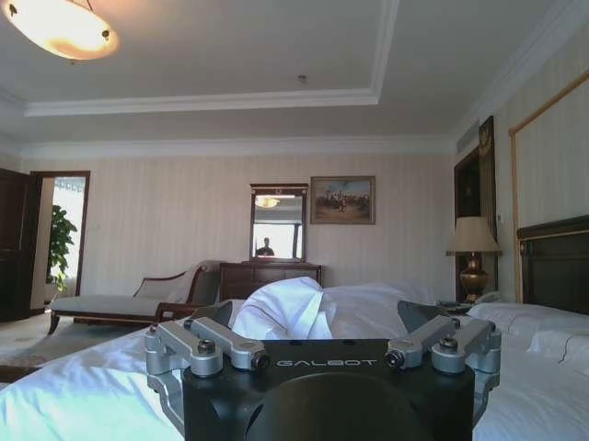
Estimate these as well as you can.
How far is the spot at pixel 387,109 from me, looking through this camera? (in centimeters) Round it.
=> The spot at pixel 387,109 lies at roughly 374 centimeters from the camera.
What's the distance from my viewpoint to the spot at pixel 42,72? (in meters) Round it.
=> The estimated depth of the spot at pixel 42,72 from the camera is 3.35 meters.
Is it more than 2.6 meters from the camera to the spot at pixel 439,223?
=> Yes.
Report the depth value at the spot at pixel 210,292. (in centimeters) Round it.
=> In camera coordinates, the spot at pixel 210,292 has a depth of 427 centimeters.
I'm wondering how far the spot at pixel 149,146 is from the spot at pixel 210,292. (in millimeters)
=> The spot at pixel 210,292 and the spot at pixel 149,146 sit about 2203 millimeters from each other.
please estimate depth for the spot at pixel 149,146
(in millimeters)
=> The spot at pixel 149,146 lies at roughly 4913 millimeters from the camera.
